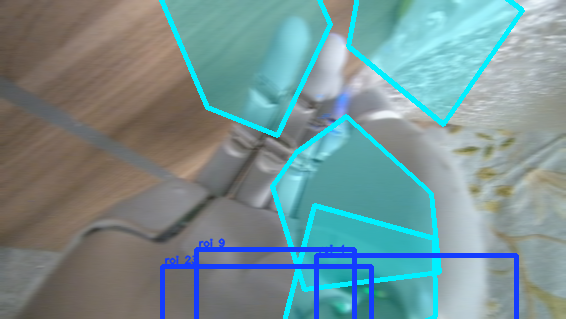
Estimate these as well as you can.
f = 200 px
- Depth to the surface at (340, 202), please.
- 58 mm
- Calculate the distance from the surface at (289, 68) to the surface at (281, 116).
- 21 mm
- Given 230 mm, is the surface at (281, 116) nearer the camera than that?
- yes
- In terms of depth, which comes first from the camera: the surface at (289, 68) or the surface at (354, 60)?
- the surface at (289, 68)
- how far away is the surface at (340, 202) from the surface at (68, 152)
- 299 mm
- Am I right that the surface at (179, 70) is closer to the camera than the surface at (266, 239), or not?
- no
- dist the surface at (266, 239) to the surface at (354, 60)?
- 271 mm
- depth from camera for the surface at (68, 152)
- 214 mm
